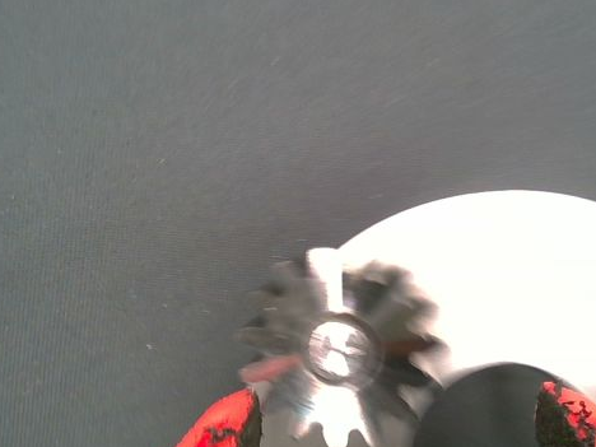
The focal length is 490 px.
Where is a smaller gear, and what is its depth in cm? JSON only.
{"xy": [338, 336], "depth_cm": 10.5}
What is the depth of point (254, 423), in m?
0.086
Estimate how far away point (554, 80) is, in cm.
12.5
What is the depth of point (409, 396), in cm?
11.0
